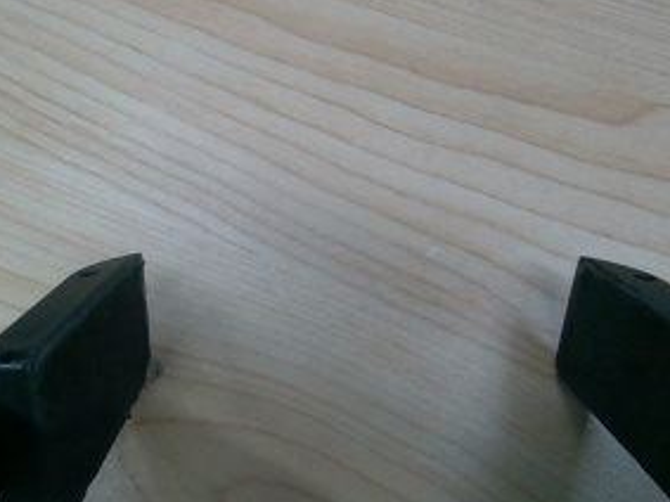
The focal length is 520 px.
- farther from lens, the spot at 403,254 or the spot at 313,81: The spot at 313,81
- distant one of the spot at 325,209, the spot at 633,479: The spot at 325,209
- direct distance the spot at 403,254–the spot at 633,479: 2.3 inches
- camera range to the spot at 498,216: 4.7 inches
